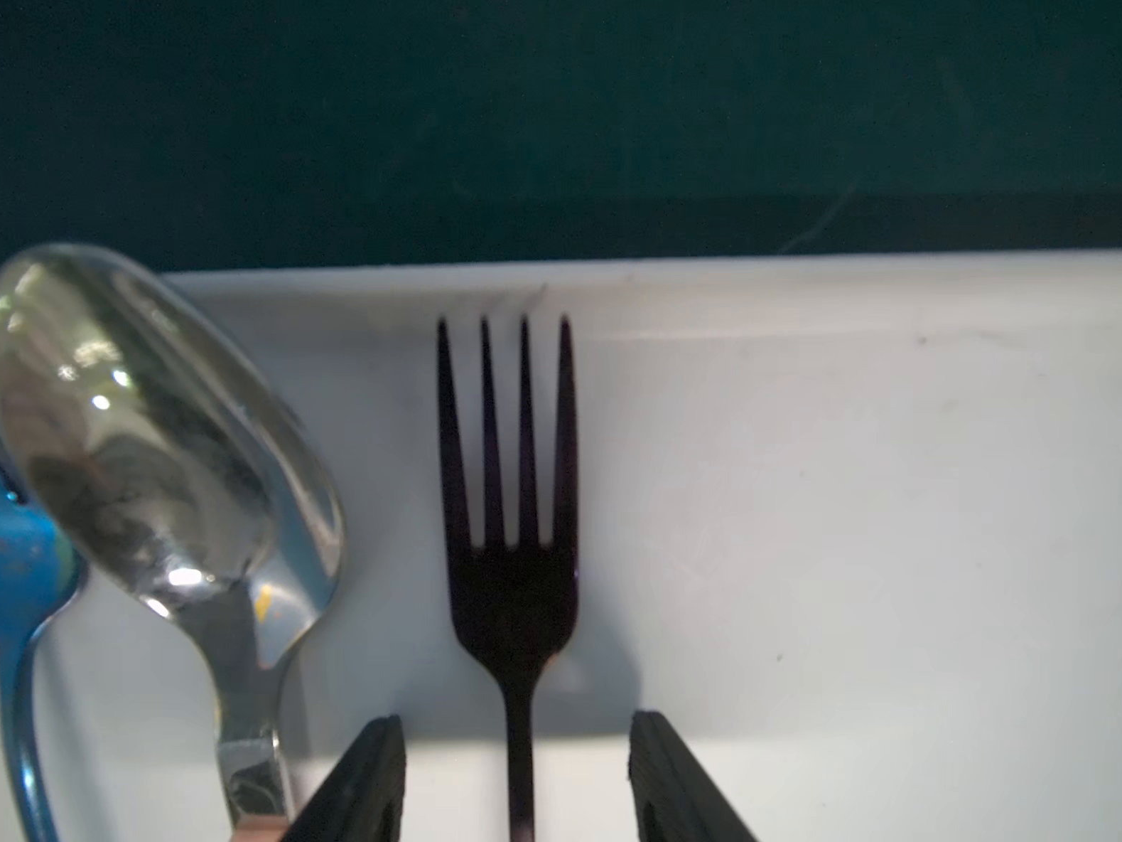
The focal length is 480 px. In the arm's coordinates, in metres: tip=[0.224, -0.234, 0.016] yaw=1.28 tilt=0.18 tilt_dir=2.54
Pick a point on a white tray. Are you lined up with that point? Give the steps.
White tray: at (879, 505)
Going straight down, the gripper lands at: (521, 695)
Offset right in the picture ≈ 0.067 m
Offset up in the picture ≈ 0.037 m
Picture right, in the arm's axes = (cos(yaw), sin(yaw)) = (cos(1.28), sin(1.28)) = (0.287, 0.958)
Picture up, in the arm's axes = (-sin(yaw), cos(yaw)) = (-0.958, 0.287)
Move = offset right × picture right + offset up × picture up = 0.067 × (0.287, 0.958) + 0.037 × (-0.958, 0.287) = (-0.016, 0.075) m
Goal = tip + move = (0.224, -0.234) + (-0.016, 0.075) = (0.208, -0.159) m
Length of the move = √((-0.016)² + 0.075²) = 0.077 m
Lined up (within 0.02 m)? 0.077 ≥ 0.02, so no
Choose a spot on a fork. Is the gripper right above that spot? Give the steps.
Fork: at (508, 580)
Going straight down, the gripper lands at: (521, 695)
Offset right in the picture ≈ -0.003 m
Offset up in the picture ≈ 0.024 m
Picture right, in the arm's axes = (cos(yaw), sin(yaw)) = (cos(1.28), sin(1.28)) = (0.287, 0.958)
Picture up, in the arm's axes = (-sin(yaw), cos(yaw)) = (-0.958, 0.287)
Move = offset right × picture right + offset up × picture up = -0.003 × (0.287, 0.958) + 0.024 × (-0.958, 0.287) = (-0.024, 0.004) m
Goal = tip + move = (0.224, -0.234) + (-0.024, 0.004) = (0.200, -0.230) m
Length of the move = √((-0.024)² + 0.004²) = 0.024 m
Lined up (within 0.02 m)? 0.024 ≥ 0.02, so no
